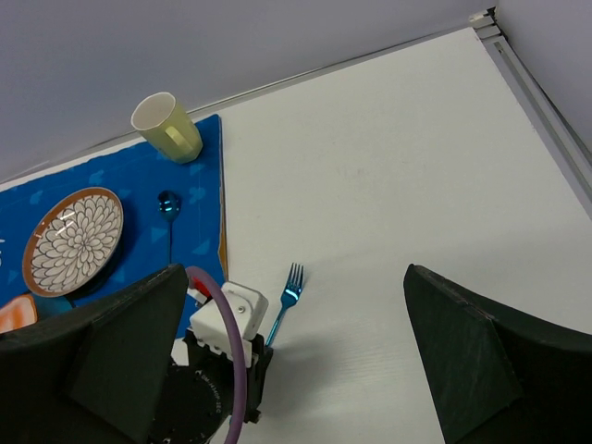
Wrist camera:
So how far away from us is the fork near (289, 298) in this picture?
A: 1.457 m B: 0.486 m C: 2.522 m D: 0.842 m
B
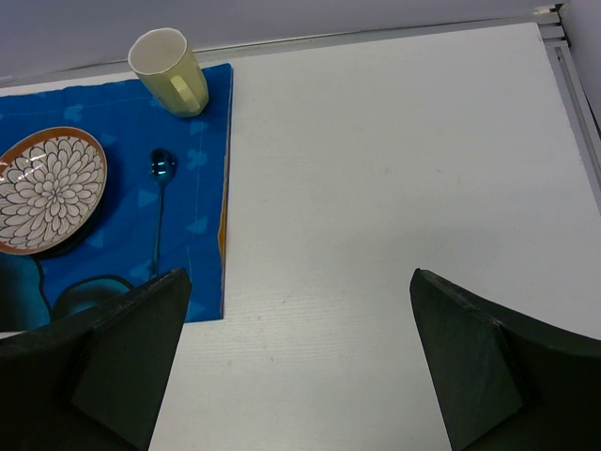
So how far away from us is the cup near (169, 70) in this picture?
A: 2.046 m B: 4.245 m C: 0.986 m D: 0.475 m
D
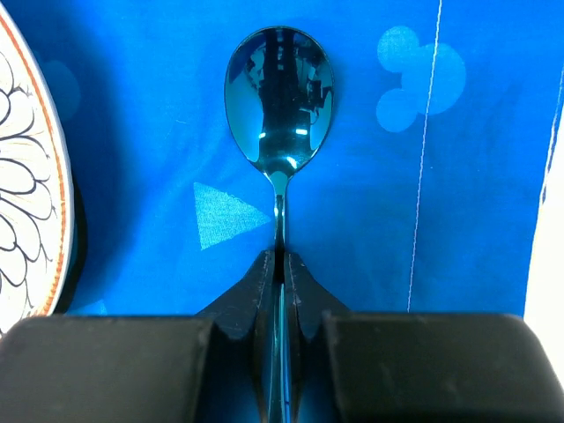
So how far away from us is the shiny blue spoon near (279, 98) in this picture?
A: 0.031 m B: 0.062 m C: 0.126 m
C
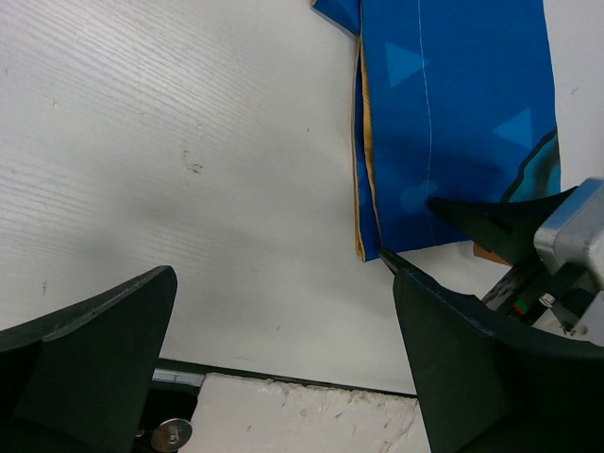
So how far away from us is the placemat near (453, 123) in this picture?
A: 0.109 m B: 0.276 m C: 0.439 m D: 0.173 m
B
